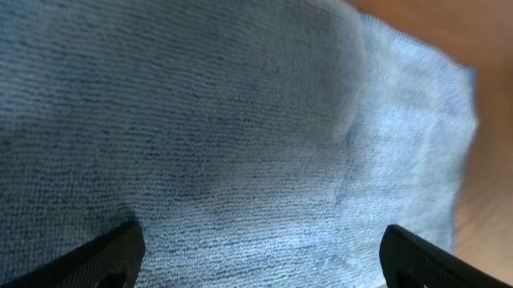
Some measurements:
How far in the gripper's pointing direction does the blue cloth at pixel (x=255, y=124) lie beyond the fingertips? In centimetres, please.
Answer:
3.6 cm more.
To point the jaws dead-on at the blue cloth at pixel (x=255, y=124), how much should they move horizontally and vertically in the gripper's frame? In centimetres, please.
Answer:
It's 0.1 cm to the left and 3.0 cm up in the gripper's frame.
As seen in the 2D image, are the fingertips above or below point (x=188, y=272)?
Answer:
The fingertips appear above point (x=188, y=272) in the 2D image.
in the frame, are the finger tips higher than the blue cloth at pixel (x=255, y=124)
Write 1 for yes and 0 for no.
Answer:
0.
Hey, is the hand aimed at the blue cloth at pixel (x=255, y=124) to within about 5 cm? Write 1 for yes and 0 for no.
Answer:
1
